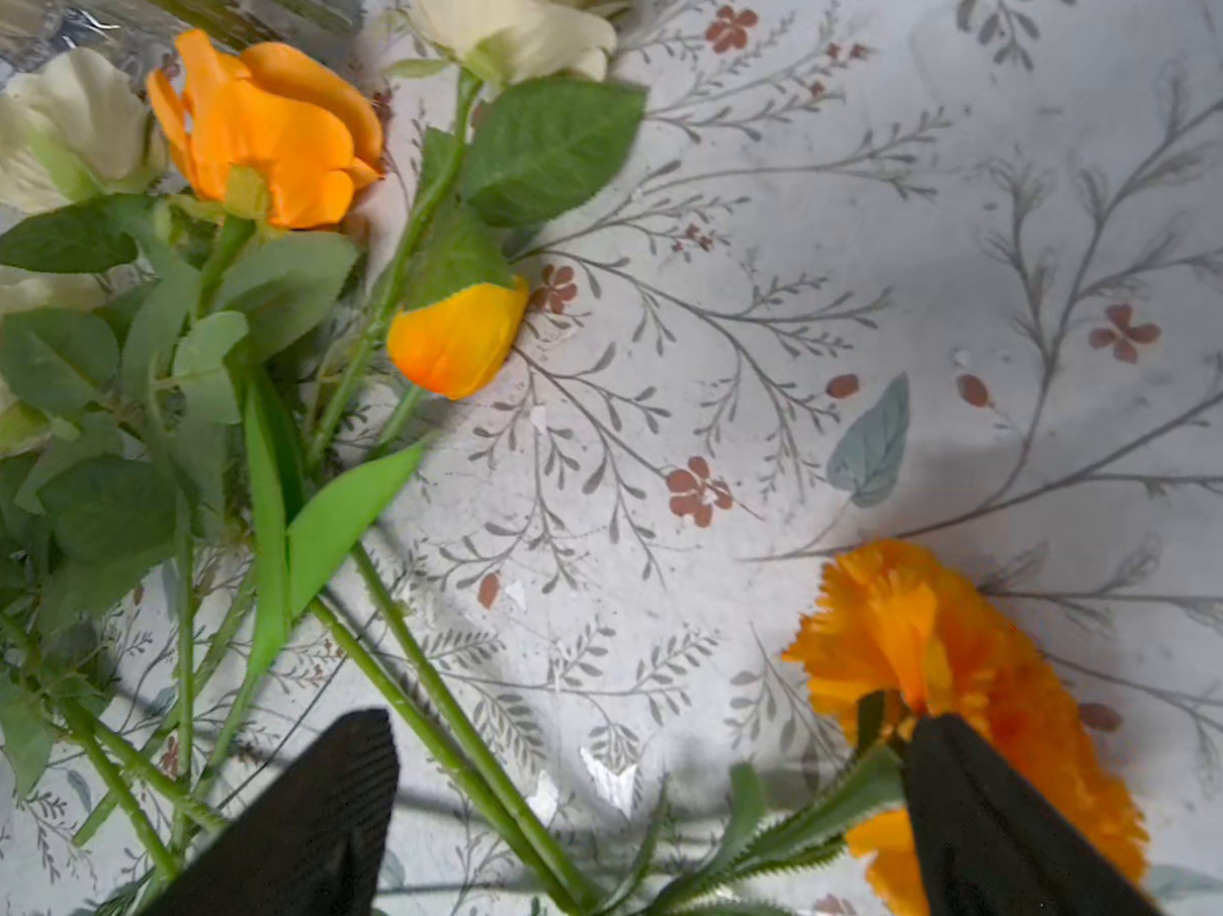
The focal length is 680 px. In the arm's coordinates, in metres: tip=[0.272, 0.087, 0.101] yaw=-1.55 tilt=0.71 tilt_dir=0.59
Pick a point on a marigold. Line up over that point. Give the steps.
Marigold: pixel (913, 636)
Spot straight below the gripper: (812, 605)
Offset right in the picture: about 0.029 m
Offset up in the picture: about 0.005 m, ignoring height (the point only appears below the landing spot because of the viewpoint)
Picture right, in the arm's axes = (cos(yaw), sin(yaw)) = (cos(-1.55), sin(-1.55)) = (0.021, -1.000)
Picture up, in the arm's axes = (-sin(yaw), cos(yaw)) = (1.000, 0.021)
Move = offset right * picture right + offset up * picture up = 0.029 * (0.021, -1.000) + 0.005 * (1.000, 0.021) = (0.006, -0.029) m
New position = tip + move = (0.272, 0.087) + (0.006, -0.029) = (0.278, 0.058) m
Length of the move = sqrt(0.006^2 + (-0.029)^2) = 0.030 m
Already lined up (within 0.02 m)? 0.030 >= 0.02, so no
